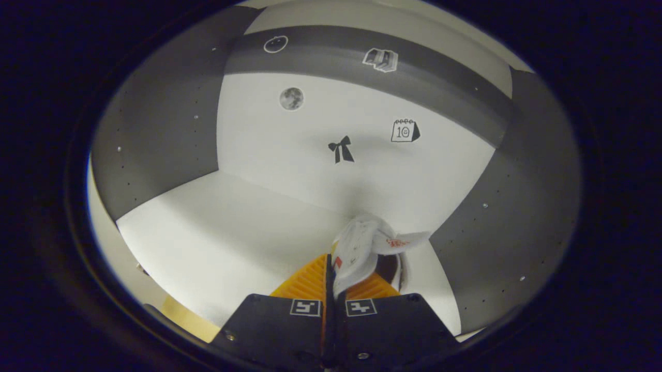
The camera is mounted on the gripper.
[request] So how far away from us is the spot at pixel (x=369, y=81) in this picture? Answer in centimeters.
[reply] 16.9 cm
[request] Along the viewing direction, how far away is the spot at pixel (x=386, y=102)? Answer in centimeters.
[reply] 18.1 cm
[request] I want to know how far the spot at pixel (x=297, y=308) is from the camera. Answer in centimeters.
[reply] 6.1 cm
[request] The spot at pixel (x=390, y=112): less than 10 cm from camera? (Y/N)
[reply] N
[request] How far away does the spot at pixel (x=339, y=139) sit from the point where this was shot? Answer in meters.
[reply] 0.229 m
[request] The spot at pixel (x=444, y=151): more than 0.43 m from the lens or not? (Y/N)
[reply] N
